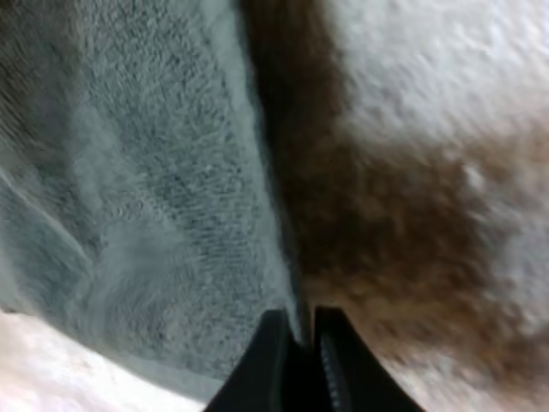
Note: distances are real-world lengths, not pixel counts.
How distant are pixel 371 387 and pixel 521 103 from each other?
0.055 m

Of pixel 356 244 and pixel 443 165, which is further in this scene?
pixel 356 244

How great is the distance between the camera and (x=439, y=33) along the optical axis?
0.094 metres

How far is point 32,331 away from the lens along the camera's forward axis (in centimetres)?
31.2

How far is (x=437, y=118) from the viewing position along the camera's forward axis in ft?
0.331

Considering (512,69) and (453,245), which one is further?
(453,245)

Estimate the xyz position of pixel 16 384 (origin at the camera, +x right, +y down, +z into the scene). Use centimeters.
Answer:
(-19.5, 12.6, 38.9)

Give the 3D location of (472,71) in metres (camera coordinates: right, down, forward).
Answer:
(0.034, -0.025, 0.093)

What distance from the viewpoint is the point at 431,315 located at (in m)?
0.120

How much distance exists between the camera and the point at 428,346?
4.88 inches

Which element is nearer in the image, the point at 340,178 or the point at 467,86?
the point at 467,86

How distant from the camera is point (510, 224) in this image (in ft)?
0.326

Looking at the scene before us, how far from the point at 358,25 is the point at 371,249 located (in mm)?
50

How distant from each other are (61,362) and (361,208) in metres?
0.244

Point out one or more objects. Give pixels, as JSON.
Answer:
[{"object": "towel", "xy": [153, 196]}]

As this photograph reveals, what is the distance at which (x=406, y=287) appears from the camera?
12.2cm

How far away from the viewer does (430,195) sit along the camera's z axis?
108 mm

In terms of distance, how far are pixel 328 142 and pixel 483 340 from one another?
0.055 meters
